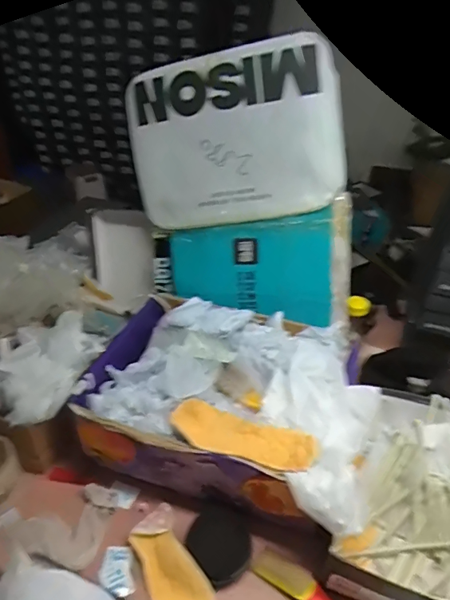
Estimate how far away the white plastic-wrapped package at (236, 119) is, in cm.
79.0
